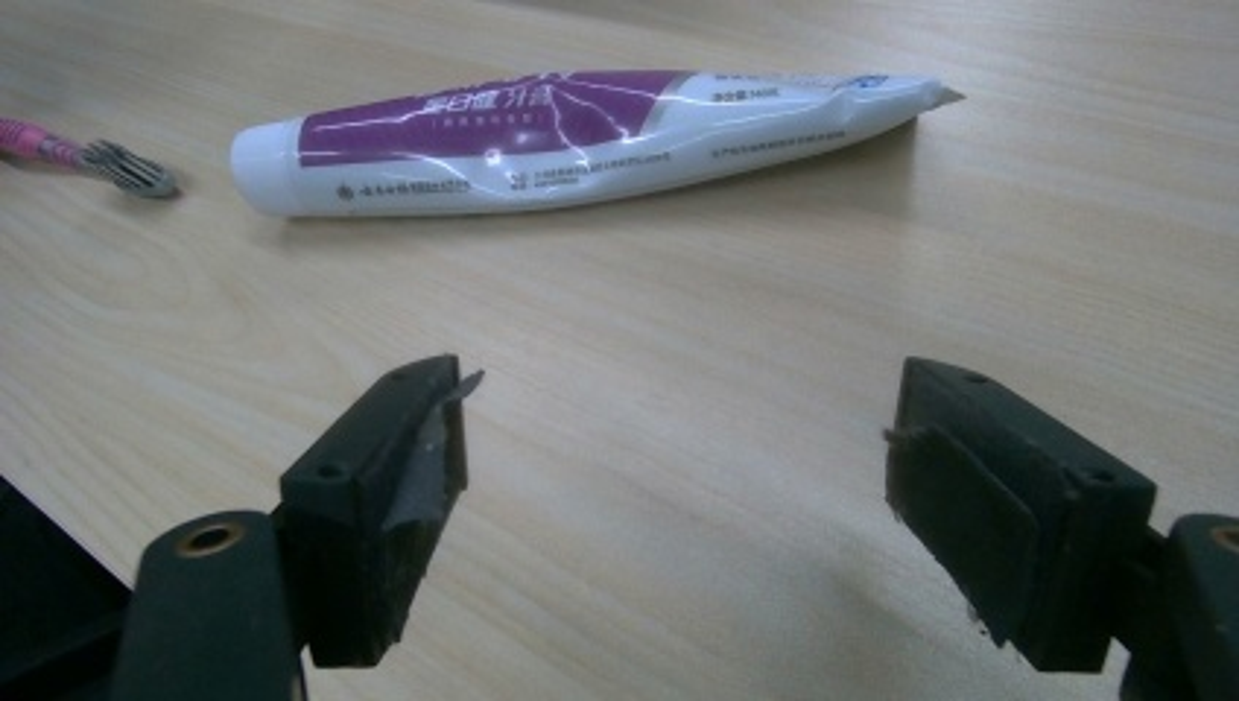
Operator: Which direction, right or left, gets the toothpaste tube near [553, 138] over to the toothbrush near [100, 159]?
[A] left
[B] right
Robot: A
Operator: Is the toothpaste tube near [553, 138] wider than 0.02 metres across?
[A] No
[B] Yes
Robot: B
